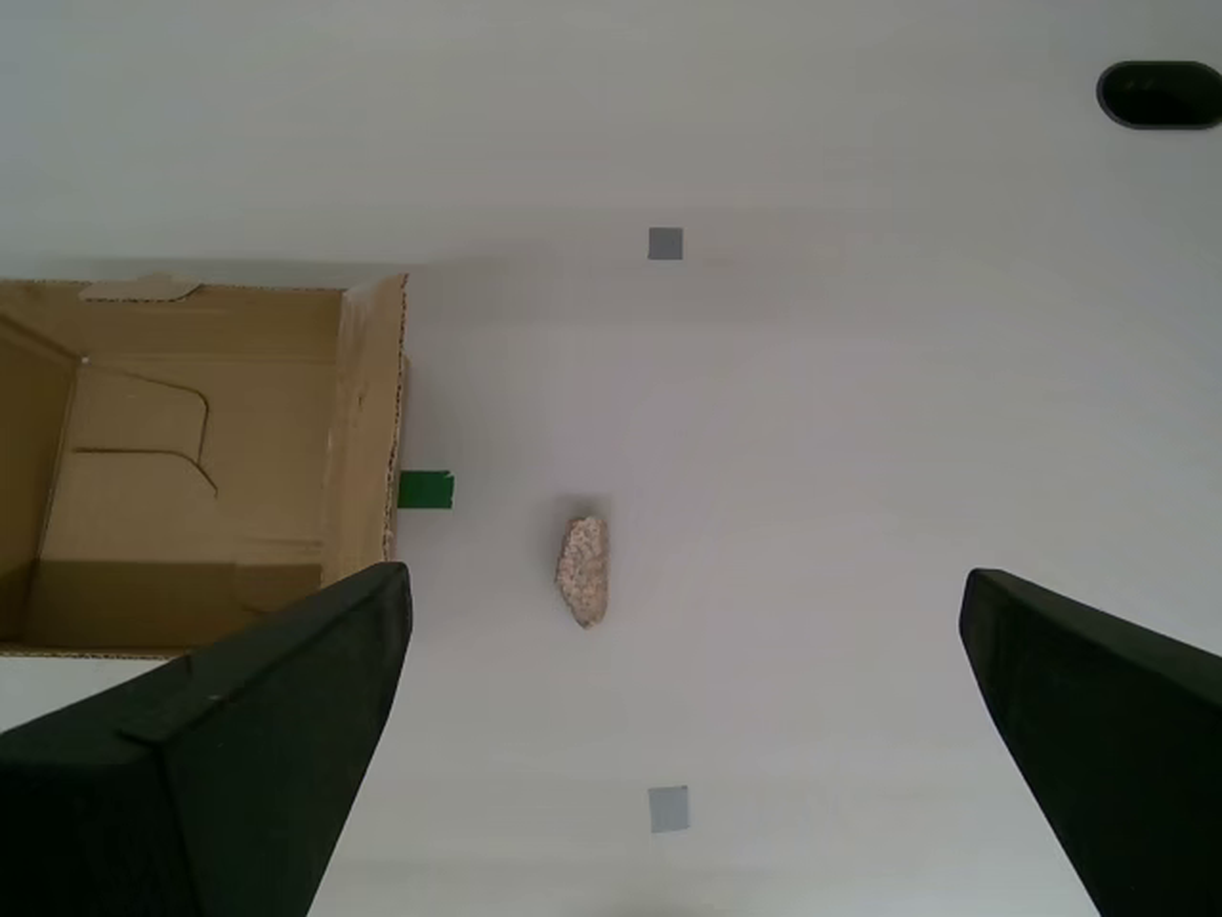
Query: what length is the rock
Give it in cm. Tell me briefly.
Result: around 6.7 cm
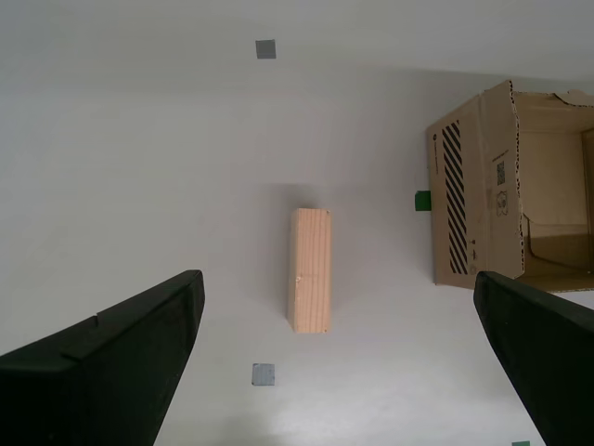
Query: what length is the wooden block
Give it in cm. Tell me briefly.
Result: around 12.2 cm
